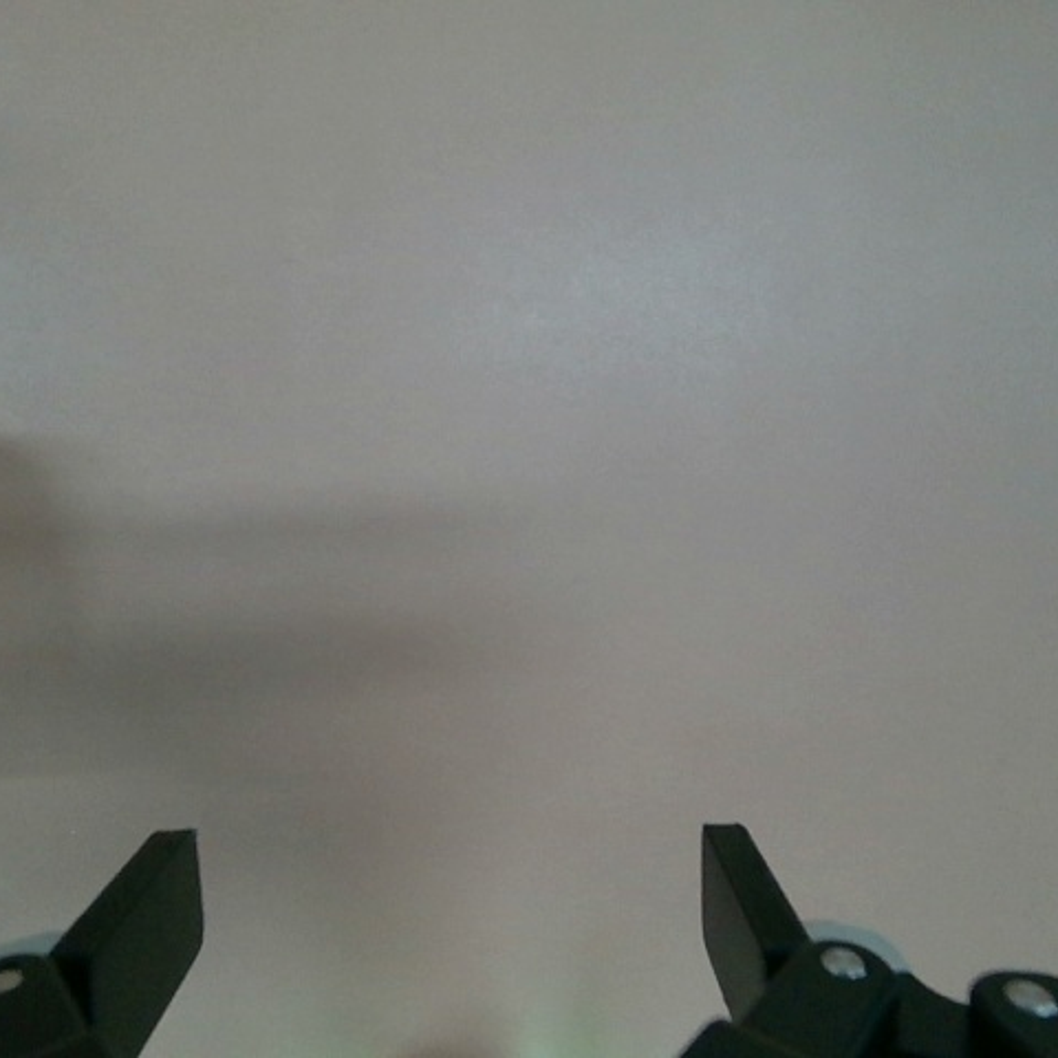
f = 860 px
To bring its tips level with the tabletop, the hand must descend 18 inches.
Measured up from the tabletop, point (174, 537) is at 0 inches.
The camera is 24 inches above the tabletop.
